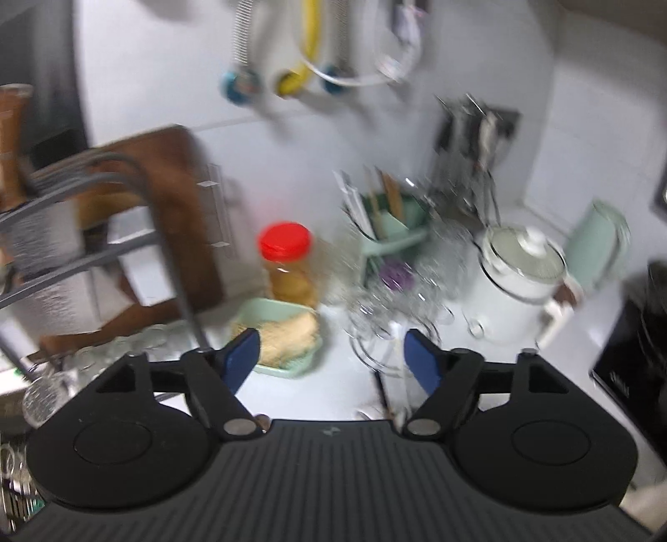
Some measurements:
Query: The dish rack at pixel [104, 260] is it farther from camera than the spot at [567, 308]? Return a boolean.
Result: false
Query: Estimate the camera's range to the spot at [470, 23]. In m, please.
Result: The spot at [470, 23] sits about 0.493 m away.
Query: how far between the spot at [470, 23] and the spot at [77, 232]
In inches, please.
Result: About 31.4 in, straight-line.
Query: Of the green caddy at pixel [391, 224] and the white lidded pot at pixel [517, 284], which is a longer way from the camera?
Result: My answer is the green caddy.
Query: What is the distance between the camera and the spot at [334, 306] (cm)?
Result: It's about 62.9 cm away.
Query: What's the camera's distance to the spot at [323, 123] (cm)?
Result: Roughly 50.2 cm from the viewpoint.
